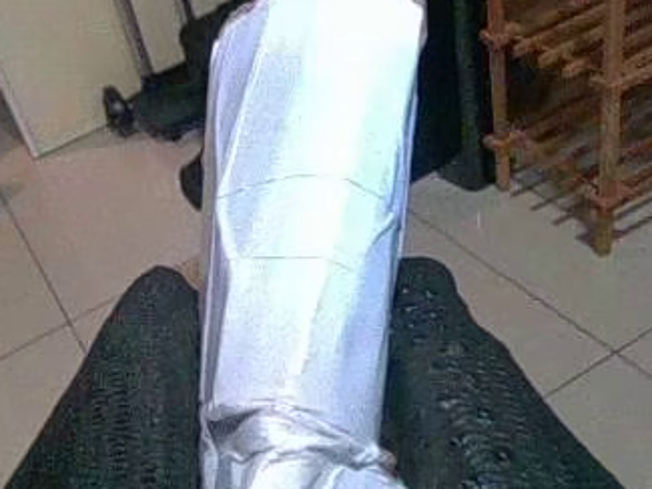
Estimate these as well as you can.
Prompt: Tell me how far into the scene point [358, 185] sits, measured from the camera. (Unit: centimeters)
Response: 7.9 cm.

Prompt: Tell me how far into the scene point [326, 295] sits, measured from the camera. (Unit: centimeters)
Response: 7.3 cm.

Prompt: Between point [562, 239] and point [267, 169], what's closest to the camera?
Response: Point [267, 169].

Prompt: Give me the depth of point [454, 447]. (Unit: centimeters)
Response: 6.7 cm.

